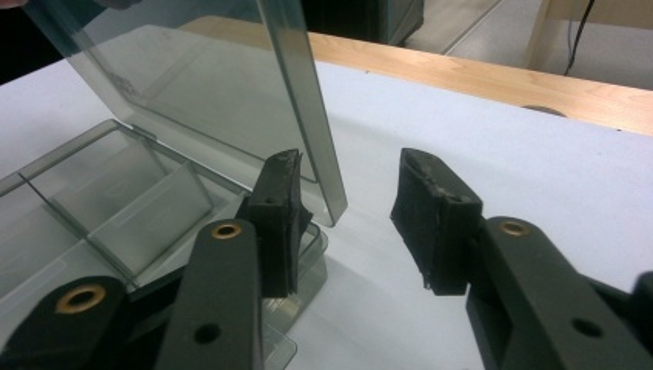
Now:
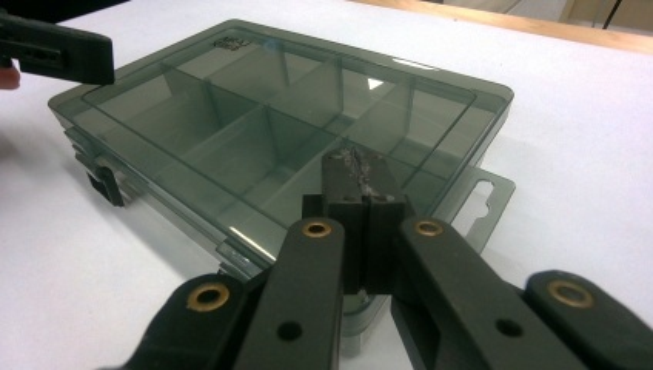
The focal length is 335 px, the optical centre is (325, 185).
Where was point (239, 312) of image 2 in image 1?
on the gripper
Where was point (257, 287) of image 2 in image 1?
on the gripper
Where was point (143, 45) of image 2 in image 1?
[59, 117]
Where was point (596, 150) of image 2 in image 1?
hidden
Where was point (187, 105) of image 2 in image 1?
[28, 229]
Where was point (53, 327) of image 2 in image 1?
out of view
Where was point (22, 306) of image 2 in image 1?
out of view
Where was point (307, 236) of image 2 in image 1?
on the gripper
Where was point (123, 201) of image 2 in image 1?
out of view
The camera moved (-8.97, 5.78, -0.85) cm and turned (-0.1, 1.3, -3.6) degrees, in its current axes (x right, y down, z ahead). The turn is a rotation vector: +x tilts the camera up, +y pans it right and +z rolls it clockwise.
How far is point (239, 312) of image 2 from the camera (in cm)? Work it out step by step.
In image 1: it moves with the camera, so can't triangulate
Depth by eye ≈ 5.6 cm
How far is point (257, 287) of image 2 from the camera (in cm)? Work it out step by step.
In image 1: it moves with the camera, so can't triangulate
Depth by eye ≈ 6.5 cm
